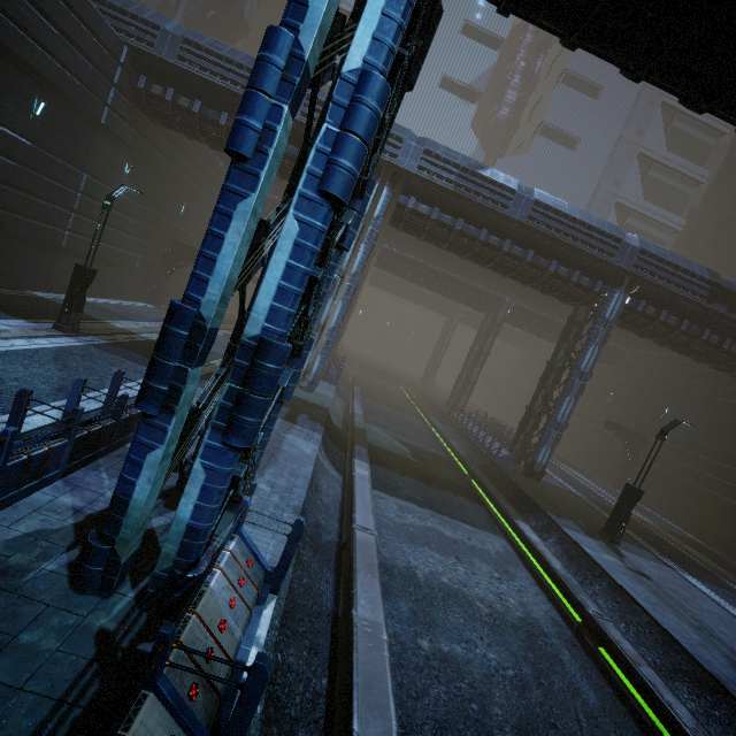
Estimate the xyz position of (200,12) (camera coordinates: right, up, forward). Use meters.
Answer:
(-16.11, 34.27, 35.44)

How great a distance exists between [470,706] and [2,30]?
2242cm

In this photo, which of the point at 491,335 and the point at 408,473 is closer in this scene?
the point at 408,473

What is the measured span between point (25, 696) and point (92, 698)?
21.0 inches

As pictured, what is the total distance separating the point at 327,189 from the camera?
393 cm

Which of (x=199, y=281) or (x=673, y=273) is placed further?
(x=673, y=273)

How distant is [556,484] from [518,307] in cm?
1774

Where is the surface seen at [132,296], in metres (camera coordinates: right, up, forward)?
(-15.73, 4.81, 24.61)

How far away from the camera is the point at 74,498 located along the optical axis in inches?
229

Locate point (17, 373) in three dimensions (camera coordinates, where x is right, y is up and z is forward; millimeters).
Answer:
(-8549, -126, 8984)

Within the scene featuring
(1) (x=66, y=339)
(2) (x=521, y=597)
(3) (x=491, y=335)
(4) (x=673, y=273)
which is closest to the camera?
(2) (x=521, y=597)

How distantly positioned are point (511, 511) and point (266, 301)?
14552 mm

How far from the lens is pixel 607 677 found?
27.8 feet

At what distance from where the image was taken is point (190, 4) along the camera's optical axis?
115ft

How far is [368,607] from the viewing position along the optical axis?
659 cm

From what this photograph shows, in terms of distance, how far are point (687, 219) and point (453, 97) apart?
110ft

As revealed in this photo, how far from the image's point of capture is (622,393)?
1332 inches

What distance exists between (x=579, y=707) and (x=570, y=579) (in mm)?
4265

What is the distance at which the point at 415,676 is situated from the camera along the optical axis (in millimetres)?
6488

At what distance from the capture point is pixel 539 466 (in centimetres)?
2036

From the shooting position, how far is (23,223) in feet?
49.8

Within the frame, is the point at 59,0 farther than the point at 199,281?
Yes

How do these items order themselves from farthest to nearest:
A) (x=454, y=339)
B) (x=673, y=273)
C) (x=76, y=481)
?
(x=454, y=339), (x=673, y=273), (x=76, y=481)
